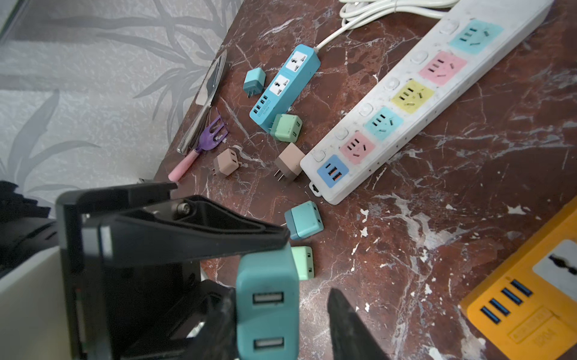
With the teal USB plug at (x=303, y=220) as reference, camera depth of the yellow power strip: closer.
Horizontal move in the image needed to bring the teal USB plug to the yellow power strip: right.
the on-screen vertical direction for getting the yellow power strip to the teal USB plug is up
